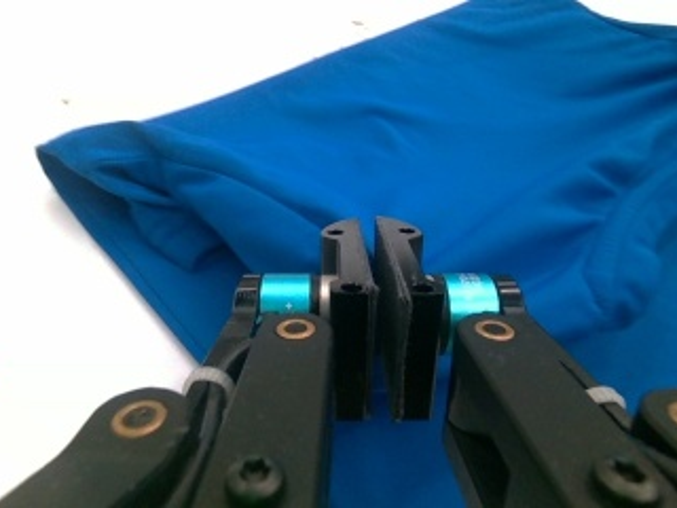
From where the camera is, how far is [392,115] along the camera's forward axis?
0.756ft

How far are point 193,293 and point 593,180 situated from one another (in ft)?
0.59

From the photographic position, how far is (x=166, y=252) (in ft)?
0.54

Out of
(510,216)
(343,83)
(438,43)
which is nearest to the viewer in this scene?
(510,216)

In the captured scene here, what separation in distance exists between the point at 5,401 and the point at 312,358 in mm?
114

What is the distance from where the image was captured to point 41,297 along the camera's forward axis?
15.0cm

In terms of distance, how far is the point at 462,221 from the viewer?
0.19 meters

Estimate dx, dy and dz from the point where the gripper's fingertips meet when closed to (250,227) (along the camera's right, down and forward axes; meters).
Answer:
(-0.037, -0.017, 0.047)

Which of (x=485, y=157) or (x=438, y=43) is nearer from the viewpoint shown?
(x=485, y=157)

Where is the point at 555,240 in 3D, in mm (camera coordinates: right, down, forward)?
(89, -6, 190)

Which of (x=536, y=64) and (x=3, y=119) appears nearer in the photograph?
(x=3, y=119)

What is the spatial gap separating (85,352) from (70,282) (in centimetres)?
2.8

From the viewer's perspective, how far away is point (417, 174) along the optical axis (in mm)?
210

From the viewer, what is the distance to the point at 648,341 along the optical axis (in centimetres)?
17.8

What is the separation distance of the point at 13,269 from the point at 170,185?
6.0cm

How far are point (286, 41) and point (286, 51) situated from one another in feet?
0.04

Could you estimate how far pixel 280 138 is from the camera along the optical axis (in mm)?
209

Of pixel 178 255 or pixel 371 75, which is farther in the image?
pixel 371 75

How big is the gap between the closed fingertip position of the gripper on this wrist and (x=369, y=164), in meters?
0.11

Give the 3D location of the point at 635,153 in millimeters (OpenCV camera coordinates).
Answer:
(148, -50, 231)

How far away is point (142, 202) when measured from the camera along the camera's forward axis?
0.17 m

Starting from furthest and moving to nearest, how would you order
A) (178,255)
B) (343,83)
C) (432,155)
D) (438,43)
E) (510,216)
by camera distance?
1. (438,43)
2. (343,83)
3. (432,155)
4. (510,216)
5. (178,255)

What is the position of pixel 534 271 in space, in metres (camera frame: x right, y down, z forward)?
(0.077, 0.007, 0.183)

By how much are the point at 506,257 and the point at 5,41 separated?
0.27 meters

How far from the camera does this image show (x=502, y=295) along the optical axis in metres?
0.09

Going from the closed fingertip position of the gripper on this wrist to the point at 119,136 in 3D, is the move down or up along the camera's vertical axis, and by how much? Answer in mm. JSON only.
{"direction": "up", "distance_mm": 52}

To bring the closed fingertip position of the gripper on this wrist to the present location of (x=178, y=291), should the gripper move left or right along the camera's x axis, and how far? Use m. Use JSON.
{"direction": "left", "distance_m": 0.063}
